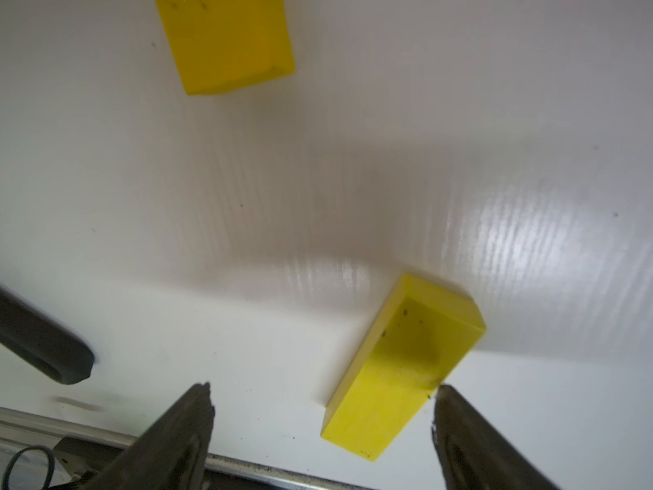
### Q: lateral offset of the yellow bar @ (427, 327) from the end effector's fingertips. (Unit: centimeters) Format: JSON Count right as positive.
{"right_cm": 4}

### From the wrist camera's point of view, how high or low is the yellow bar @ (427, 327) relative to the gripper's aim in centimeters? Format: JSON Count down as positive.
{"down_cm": -2}

